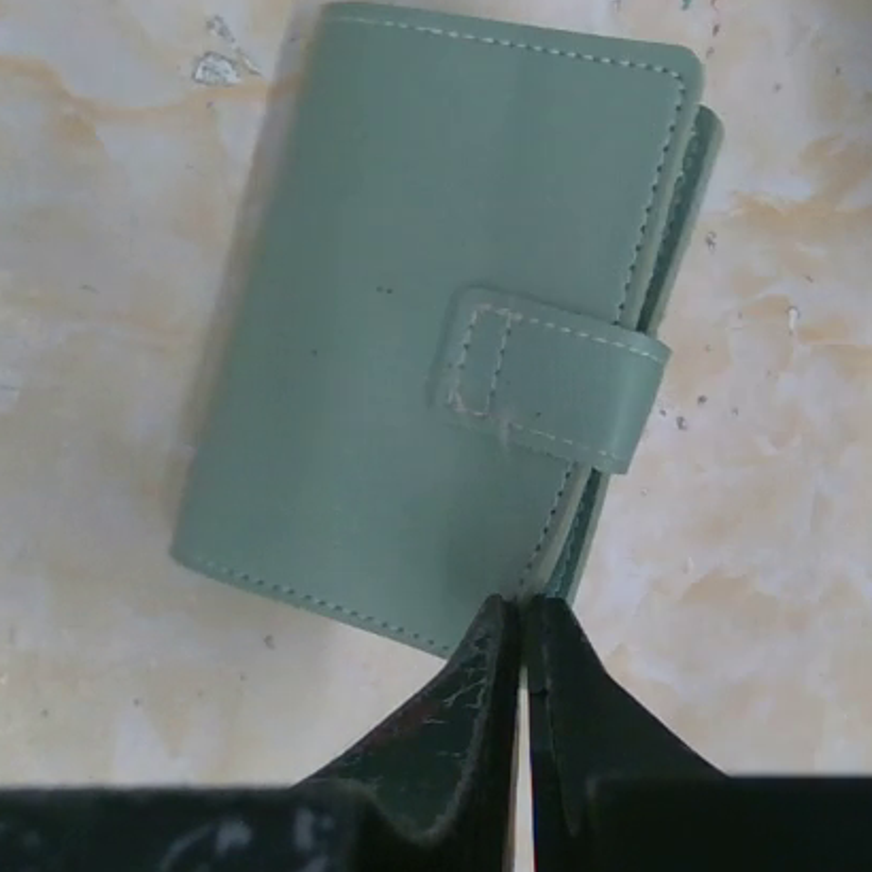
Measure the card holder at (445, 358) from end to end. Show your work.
True size ~ 10.3 cm
Opposite edges: (366, 629), (540, 28)
Size in the image = sqrt((540 - 366)**2 + (629 - 28)**2) = 626 px
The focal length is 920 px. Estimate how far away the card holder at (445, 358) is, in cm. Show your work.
Distance from the camera = focal length * true size / size in the image = 920 * 10.3 / 626 = 15.1 cm
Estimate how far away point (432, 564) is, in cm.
15.2
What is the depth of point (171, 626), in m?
0.181
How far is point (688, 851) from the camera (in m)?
0.032
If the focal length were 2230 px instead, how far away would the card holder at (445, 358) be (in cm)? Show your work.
Distance from the camera = focal length * true size / size in the image = 2230 * 10.3 / 626 = 36.7 cm
